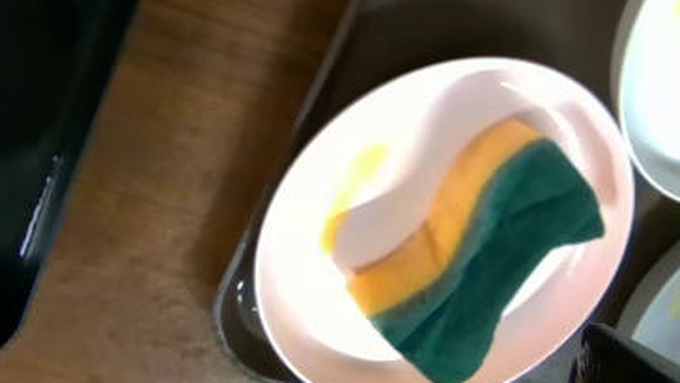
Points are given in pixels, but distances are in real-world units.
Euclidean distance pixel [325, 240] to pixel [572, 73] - 0.14 m
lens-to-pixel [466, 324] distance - 0.29 m
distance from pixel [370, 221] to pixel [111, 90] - 0.13 m
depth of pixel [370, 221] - 0.29 m
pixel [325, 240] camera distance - 0.29 m
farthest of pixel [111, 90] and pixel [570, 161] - pixel [570, 161]
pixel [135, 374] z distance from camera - 0.29 m
